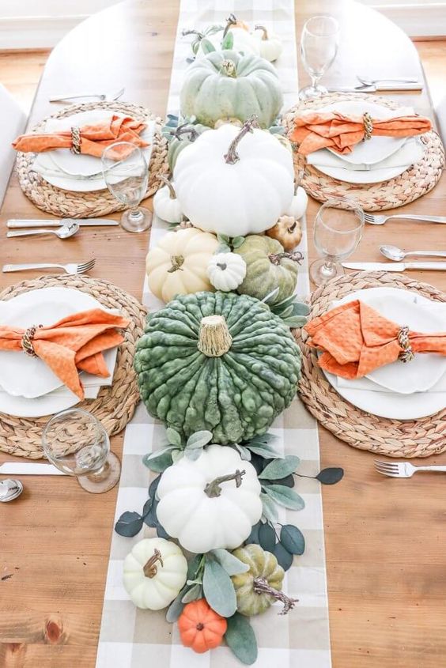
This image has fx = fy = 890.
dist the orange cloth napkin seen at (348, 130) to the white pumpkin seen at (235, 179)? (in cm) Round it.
39 cm

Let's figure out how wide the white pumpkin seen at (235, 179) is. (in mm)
232 mm

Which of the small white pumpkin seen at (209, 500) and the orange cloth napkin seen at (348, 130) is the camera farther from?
The orange cloth napkin

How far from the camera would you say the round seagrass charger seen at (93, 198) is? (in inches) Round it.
78 in

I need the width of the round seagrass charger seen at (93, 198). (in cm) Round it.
33 cm

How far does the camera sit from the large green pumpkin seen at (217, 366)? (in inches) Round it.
61 in

